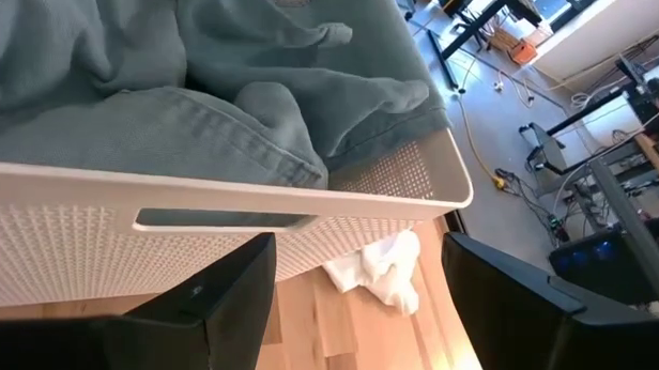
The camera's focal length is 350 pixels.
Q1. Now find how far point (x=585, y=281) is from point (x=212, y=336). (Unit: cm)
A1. That's roughly 297.6 cm.

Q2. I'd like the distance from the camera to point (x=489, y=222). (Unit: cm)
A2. Point (x=489, y=222) sits about 233.5 cm away.

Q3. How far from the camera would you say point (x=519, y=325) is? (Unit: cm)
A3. I'd say 7.0 cm.

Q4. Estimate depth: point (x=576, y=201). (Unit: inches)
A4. Depth: 114.5 in.

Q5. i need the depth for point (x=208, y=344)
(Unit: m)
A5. Maybe 0.061 m.

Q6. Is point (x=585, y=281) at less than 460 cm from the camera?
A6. Yes.

